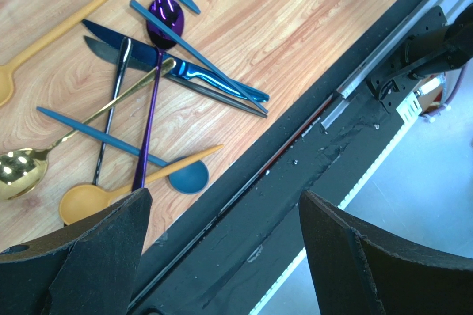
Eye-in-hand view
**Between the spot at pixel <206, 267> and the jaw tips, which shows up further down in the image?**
In the image, the spot at pixel <206, 267> appears further down.

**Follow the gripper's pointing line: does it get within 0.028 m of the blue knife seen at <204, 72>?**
No

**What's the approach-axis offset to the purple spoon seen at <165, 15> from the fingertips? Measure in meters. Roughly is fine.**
I'd say 0.22 m.

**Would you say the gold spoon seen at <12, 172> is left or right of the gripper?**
Left!

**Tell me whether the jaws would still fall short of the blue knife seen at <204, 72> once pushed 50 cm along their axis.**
No

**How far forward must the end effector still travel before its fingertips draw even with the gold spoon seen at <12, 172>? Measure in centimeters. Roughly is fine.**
I'd say 6 cm.

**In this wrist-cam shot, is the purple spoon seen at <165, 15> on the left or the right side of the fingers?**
Going by the photo, left.

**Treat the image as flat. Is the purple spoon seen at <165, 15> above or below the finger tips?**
In the image, the purple spoon seen at <165, 15> is above the finger tips.

